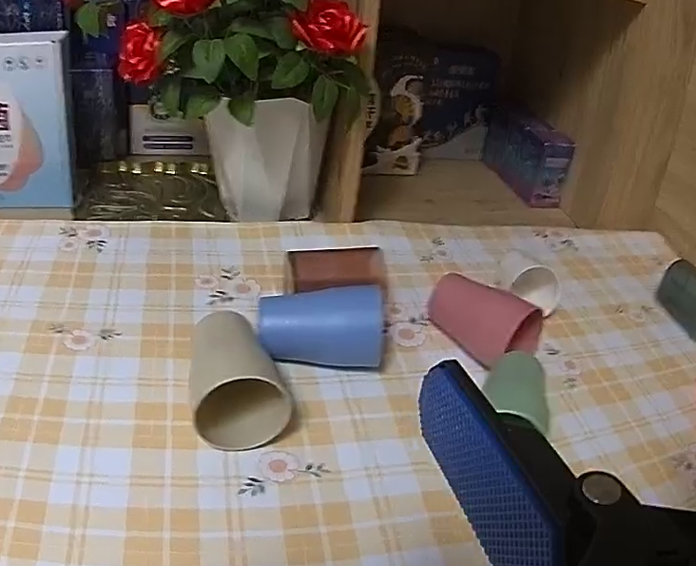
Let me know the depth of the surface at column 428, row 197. around 92.1 cm
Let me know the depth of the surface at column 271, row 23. around 56.0 cm
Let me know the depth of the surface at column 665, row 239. around 86.9 cm
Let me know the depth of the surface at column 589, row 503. around 8.1 cm
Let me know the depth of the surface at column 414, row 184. around 95.7 cm
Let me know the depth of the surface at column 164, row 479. around 39.5 cm
